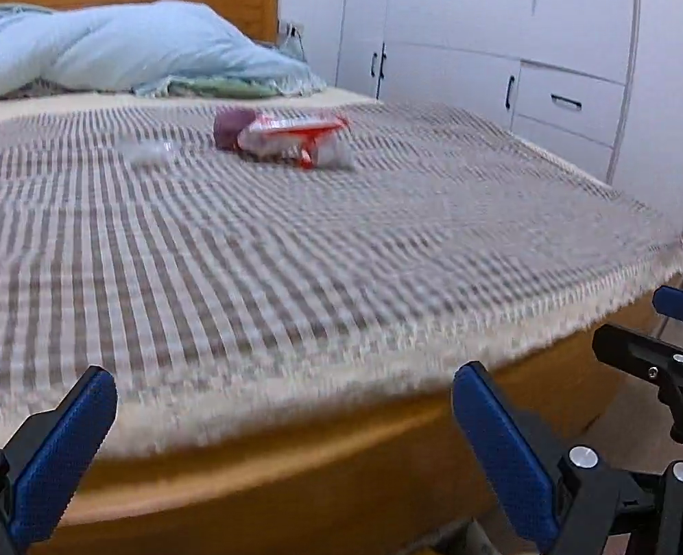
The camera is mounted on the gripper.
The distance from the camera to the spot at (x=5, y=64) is 91.6 cm.
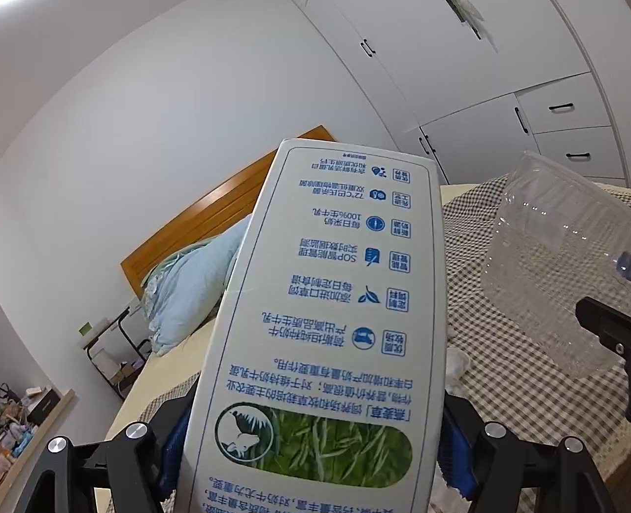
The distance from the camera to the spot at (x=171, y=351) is 136.6 cm.
